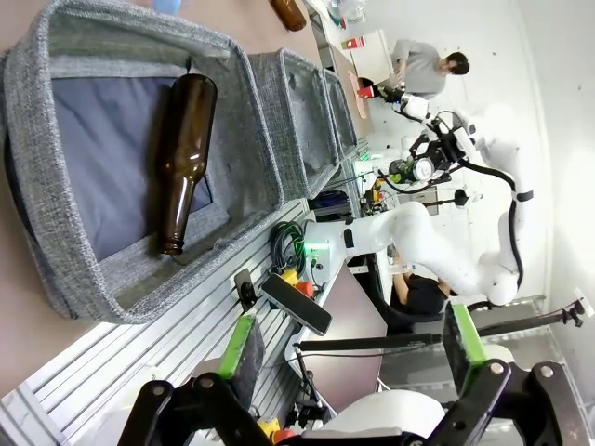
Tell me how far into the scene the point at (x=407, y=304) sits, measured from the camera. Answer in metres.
about 2.50 metres
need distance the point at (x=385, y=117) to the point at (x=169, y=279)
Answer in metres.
about 3.22 metres
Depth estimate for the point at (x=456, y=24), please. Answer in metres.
about 2.78 metres
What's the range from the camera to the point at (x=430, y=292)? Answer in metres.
about 2.46 metres
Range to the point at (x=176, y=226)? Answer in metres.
about 0.30 metres
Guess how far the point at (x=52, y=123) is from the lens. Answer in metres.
about 0.14 metres
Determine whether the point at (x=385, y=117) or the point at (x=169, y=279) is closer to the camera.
the point at (x=169, y=279)
